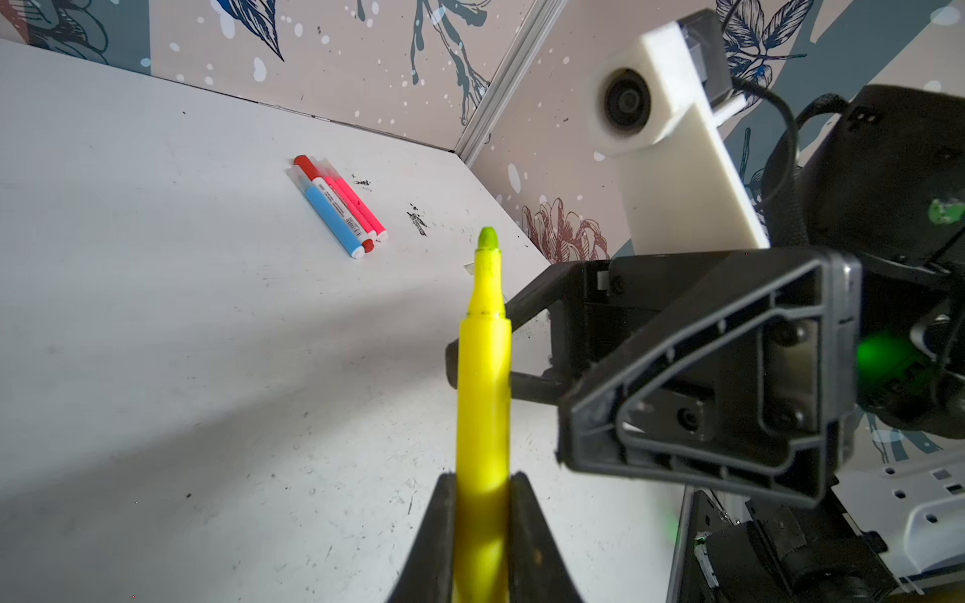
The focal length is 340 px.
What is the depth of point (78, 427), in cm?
17.4
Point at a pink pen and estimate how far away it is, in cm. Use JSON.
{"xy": [359, 207], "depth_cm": 41.4}
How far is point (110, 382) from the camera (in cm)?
19.2
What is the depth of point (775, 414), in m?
0.095
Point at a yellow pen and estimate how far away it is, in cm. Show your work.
Pixel: (483, 366)
Edges: (457, 414), (509, 415)
Apparent size = √((509 - 457)² + (415 - 414)²) = 52 px
Physical size ≈ 1.4 cm
Distance = focal length · physical size / apparent size = 340 · 1.4 / 52 = 9.2 cm
